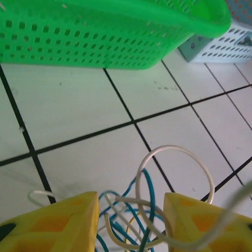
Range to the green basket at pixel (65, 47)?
0.165 metres or so.
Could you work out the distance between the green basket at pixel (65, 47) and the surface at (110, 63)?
Roughly 0.057 metres.
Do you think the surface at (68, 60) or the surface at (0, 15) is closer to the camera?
The surface at (0, 15).
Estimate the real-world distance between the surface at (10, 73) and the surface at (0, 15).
It's about 0.063 metres.
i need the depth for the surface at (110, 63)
About 0.212 metres from the camera.
